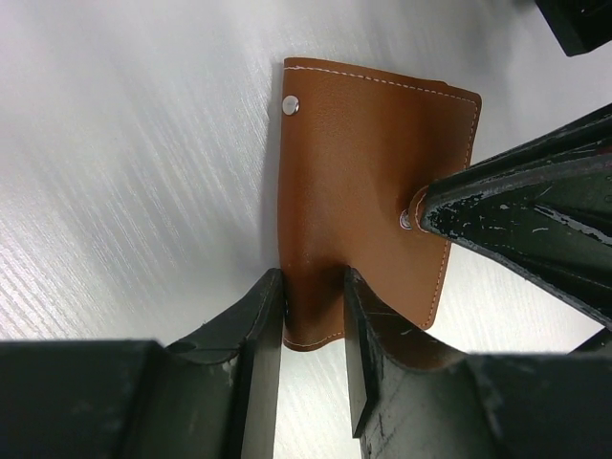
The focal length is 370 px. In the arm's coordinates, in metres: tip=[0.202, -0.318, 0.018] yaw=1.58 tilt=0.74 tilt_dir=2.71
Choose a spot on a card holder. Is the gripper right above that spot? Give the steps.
Card holder: at (368, 162)
Spot straight below the gripper: (313, 278)
Gap right in the picture ≈ 0.017 m
Gap up in the picture ≈ 0.046 m
Picture right, in the arm's axes = (cos(yaw), sin(yaw)) = (cos(1.58), sin(1.58)) = (-0.009, 1.000)
Picture up, in the arm's axes = (-sin(yaw), cos(yaw)) = (-1.000, -0.009)
Move = gap right · picture right + gap up · picture up = 0.017 · (-0.009, 1.000) + 0.046 · (-1.000, -0.009) = (-0.046, 0.017) m
Goal = tip + move = (0.202, -0.318) + (-0.046, 0.017) = (0.156, -0.301) m
Length of the move = √((-0.046)² + 0.017²) = 0.049 m
Lined up (within 0.02 m)? 0.049 ≥ 0.02, so no
